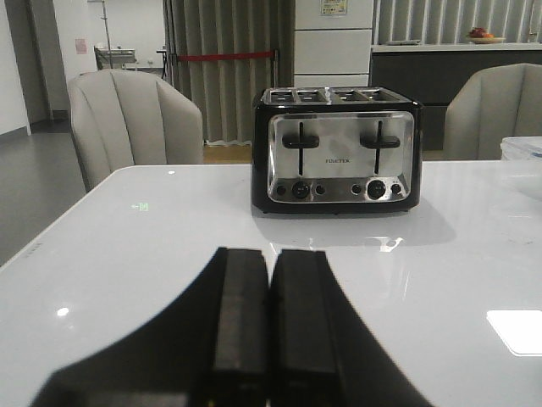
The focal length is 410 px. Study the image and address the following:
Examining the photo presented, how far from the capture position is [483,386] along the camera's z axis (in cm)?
33.5

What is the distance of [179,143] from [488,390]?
1.426 metres

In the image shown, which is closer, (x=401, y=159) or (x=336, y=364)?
(x=336, y=364)

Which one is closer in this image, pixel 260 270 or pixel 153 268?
pixel 260 270

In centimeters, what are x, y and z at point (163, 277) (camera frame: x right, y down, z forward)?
(-12.8, 11.0, 49.1)

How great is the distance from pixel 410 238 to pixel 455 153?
1188mm

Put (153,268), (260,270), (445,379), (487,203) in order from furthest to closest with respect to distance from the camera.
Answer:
(487,203) > (153,268) > (445,379) > (260,270)

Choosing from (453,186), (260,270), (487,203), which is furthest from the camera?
(453,186)

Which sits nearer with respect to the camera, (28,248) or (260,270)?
(260,270)

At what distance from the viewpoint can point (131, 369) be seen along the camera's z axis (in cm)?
6.4

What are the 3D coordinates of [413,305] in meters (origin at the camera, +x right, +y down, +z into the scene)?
(0.148, 0.126, 0.434)

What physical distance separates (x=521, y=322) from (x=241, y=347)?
425mm

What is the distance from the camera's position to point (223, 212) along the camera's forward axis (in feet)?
2.223

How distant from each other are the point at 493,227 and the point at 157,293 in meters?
0.475

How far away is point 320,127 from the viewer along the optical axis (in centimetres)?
60.5

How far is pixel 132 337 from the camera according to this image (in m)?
0.073

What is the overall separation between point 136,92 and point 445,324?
140.6cm

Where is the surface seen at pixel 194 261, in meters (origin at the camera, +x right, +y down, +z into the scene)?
(-0.098, 0.097, 0.527)

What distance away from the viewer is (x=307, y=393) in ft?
0.227

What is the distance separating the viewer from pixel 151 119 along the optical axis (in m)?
1.567

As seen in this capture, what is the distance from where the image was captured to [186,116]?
1590 millimetres

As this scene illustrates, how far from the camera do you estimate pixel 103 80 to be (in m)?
1.494

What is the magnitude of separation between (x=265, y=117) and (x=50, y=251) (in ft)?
1.132
